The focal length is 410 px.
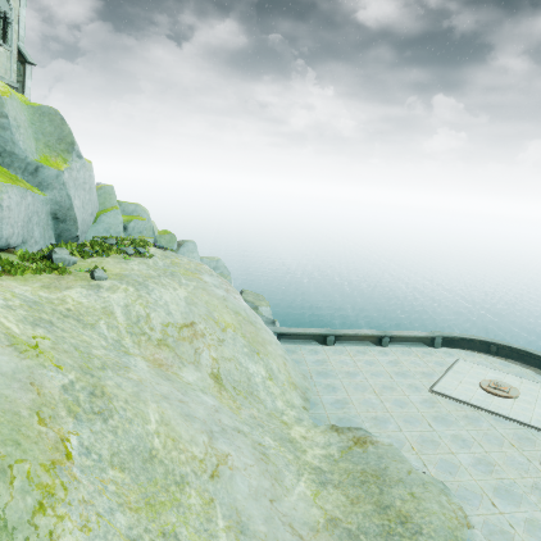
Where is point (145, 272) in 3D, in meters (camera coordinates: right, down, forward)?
(-5.63, -0.08, 19.78)

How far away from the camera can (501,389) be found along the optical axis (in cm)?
2132

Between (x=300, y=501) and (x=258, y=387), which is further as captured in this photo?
(x=258, y=387)

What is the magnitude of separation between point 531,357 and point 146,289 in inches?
920

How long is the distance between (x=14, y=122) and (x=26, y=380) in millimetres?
14152

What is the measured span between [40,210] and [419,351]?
22.7m

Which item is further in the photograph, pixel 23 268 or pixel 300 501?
pixel 23 268

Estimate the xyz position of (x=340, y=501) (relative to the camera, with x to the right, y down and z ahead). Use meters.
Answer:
(2.22, 6.86, 13.21)

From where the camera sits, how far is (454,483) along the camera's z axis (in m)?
14.9

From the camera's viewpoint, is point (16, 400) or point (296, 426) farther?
point (296, 426)

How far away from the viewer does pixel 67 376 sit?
418 inches

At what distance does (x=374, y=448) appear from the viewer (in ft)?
52.5

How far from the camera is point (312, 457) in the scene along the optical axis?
15181mm

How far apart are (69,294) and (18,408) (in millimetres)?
7385

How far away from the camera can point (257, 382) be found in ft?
60.0

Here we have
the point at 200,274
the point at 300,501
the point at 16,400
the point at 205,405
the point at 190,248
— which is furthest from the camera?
the point at 190,248

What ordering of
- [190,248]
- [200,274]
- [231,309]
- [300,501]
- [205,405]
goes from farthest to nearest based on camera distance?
[190,248], [200,274], [231,309], [205,405], [300,501]

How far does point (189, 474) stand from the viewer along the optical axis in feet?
37.0

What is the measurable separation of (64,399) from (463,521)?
11.9m

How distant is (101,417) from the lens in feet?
34.6

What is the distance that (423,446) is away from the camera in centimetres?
1686

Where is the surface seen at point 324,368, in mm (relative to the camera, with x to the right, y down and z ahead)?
(3173, 5246, 23359)

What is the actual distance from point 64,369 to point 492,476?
1477 centimetres
